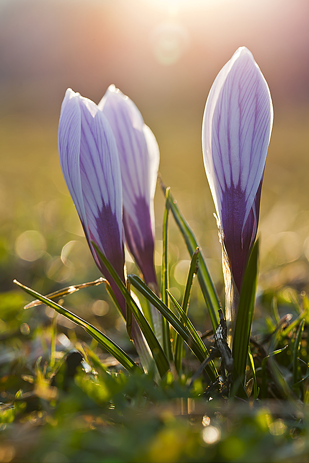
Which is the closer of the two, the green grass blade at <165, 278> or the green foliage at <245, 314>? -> green foliage
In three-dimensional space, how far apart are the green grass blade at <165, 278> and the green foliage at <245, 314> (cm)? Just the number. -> 4.2
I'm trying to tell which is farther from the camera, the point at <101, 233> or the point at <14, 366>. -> point at <14, 366>
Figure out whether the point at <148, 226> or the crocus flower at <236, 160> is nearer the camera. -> crocus flower at <236, 160>
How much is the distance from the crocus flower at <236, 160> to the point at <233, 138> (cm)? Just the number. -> 0.7
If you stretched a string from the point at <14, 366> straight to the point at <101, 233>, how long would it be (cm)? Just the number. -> 7.3
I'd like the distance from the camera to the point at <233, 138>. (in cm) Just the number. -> 18.4
